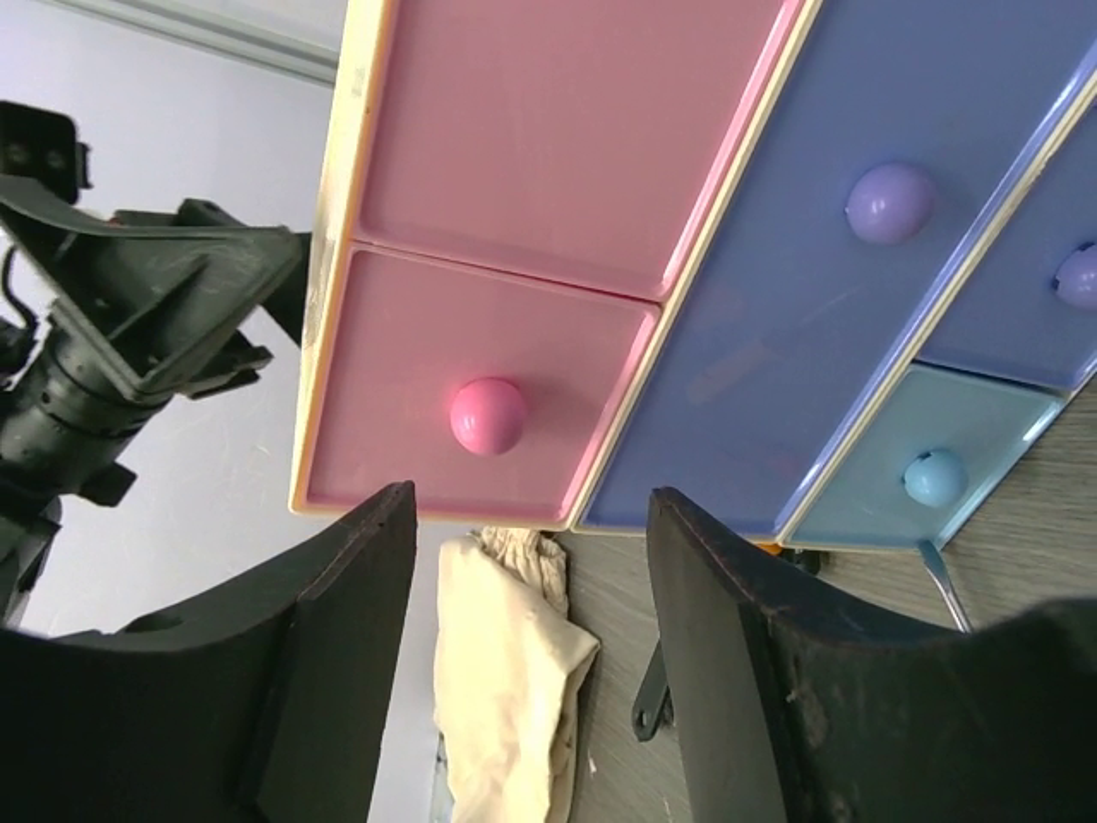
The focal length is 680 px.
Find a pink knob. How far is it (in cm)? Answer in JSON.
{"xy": [489, 407], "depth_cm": 16.3}
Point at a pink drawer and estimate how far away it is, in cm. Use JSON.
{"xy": [557, 138], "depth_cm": 13.7}
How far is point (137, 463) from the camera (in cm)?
71.1
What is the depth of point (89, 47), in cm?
67.8
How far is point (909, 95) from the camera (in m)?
0.148
